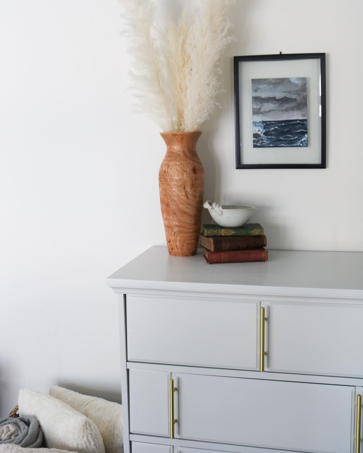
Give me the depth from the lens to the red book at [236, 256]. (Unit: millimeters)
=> 2174 mm.
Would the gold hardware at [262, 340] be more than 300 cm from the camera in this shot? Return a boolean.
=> False
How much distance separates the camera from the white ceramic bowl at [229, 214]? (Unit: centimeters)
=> 219.8 cm.
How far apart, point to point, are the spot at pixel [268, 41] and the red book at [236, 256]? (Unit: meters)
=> 0.702 m.
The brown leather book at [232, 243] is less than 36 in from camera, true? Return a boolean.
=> False
